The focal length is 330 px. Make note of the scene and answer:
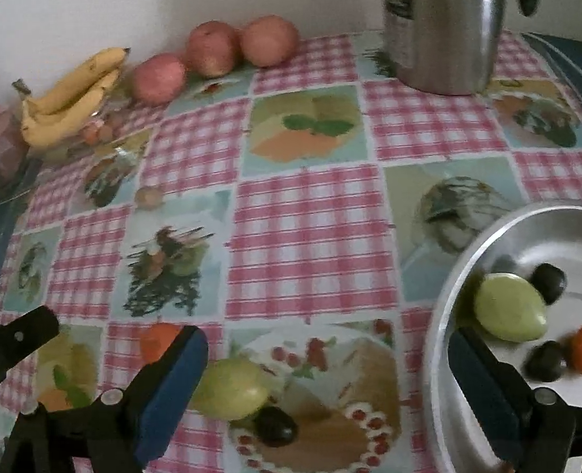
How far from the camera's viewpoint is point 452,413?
0.152 metres

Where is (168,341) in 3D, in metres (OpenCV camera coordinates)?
(-0.084, 0.070, 0.200)

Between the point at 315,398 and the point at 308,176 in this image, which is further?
the point at 308,176

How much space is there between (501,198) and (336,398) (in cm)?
19.7

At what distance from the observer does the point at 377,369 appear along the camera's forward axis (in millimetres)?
189

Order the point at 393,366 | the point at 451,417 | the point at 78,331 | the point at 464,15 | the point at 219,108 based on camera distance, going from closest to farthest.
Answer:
the point at 451,417, the point at 393,366, the point at 464,15, the point at 78,331, the point at 219,108

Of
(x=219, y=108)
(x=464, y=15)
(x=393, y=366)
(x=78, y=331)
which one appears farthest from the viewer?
(x=219, y=108)

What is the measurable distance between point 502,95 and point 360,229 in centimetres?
23.0

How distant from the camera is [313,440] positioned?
177mm

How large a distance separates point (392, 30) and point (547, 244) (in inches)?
9.78

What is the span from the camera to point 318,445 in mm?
174

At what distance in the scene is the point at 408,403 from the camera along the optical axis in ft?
0.569

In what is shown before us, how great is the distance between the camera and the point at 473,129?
0.255 meters

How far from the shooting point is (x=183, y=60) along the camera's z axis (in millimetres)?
393

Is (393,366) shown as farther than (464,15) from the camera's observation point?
No

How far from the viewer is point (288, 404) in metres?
0.192

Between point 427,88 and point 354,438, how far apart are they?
0.323 meters

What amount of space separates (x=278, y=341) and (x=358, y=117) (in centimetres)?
21.5

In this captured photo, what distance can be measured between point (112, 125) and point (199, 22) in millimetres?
190

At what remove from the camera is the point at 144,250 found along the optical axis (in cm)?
28.4

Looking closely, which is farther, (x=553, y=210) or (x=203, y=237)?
(x=203, y=237)

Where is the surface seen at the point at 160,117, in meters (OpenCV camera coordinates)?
(-0.177, -0.156, 0.387)

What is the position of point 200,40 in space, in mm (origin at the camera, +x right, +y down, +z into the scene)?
(-124, -253, 355)
